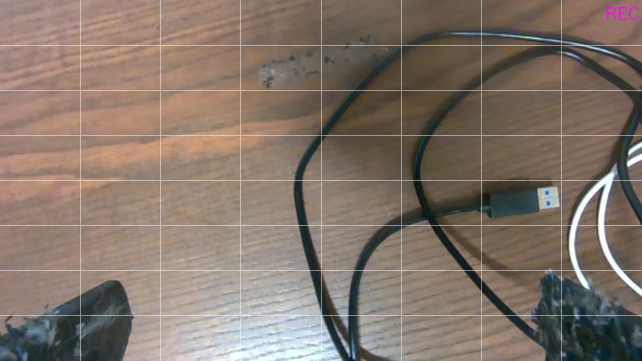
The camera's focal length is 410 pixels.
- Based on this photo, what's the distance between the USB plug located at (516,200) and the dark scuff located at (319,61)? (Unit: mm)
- The segment joining the USB plug located at (516,200) and the dark scuff located at (319,61) has a length of 144 mm.
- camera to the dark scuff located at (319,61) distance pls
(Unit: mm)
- The dark scuff located at (319,61) lies at roughly 256 mm from the camera.
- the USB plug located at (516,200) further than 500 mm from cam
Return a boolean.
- false
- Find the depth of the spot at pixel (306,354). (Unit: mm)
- From the viewpoint of this photo, the spot at pixel (306,354) is 233 mm away.
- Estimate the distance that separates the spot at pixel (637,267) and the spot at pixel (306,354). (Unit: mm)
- The spot at pixel (637,267) and the spot at pixel (306,354) sit about 191 mm from each other.
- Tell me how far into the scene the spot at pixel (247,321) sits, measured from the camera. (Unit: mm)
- In camera coordinates, the spot at pixel (247,321) has a depth of 239 mm.
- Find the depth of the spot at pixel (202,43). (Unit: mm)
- From the lens, the spot at pixel (202,43) is about 265 mm away.
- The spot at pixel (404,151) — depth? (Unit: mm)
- Relative to the camera, the spot at pixel (404,151) sits at a depth of 243 mm.
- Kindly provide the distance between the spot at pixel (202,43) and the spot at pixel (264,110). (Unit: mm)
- Measured point to point, the spot at pixel (202,43) and the spot at pixel (264,110) are 63 mm apart.
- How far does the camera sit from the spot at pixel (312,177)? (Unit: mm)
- From the lens, the spot at pixel (312,177) is about 246 mm away.
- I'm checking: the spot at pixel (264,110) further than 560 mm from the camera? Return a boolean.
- false
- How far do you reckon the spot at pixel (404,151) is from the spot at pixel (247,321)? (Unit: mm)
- The actual distance between the spot at pixel (404,151) and the spot at pixel (247,321) is close to 136 mm.
